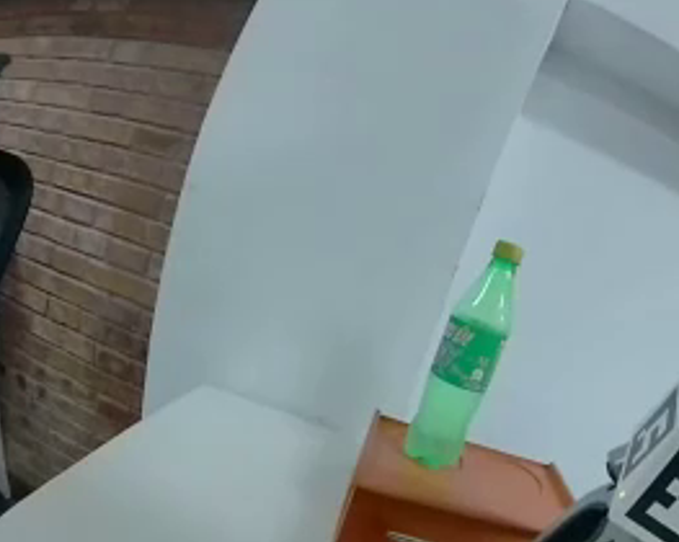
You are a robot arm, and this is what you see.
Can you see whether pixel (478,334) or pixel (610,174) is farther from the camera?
pixel (610,174)
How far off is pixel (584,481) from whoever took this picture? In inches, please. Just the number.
23.0
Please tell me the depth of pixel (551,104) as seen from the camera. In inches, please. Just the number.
24.1
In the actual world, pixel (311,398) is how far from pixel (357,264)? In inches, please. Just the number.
7.7
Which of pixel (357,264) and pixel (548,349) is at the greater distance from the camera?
pixel (548,349)
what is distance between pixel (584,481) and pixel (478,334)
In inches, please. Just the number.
22.0
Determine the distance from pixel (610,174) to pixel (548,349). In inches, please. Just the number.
13.3
